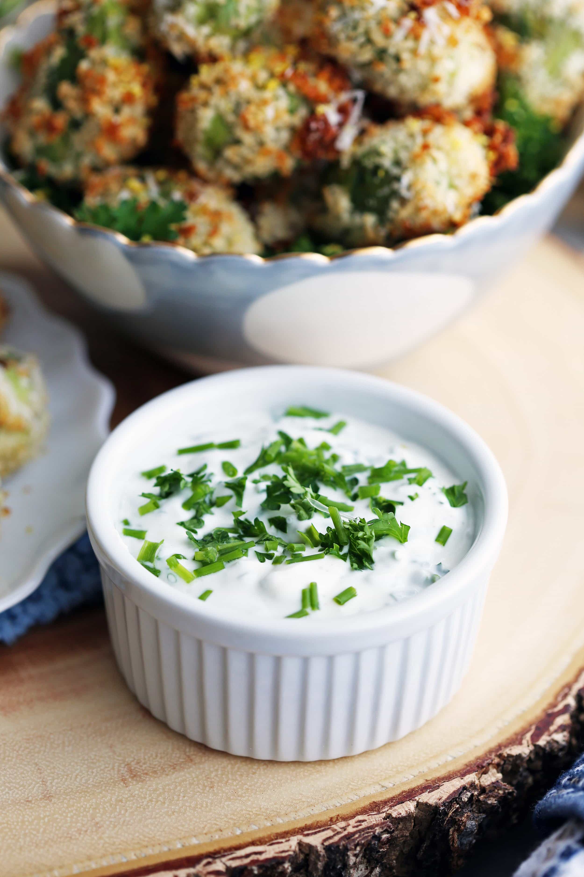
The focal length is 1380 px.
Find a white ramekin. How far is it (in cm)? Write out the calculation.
Pixel: (283, 653)
Opposite edges: (157, 716), (472, 432)
Size in pixels = sqrt((472 - 157)^2 + (716 - 432)^2) = 424 px
True size ≈ 8.3 cm
Distance from the camera = focal length * true size / size in pixels = 1380 * 8.3 / 424 = 27.0 cm
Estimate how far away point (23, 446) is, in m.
0.322
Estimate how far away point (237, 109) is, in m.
0.326
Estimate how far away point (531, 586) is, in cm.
31.5
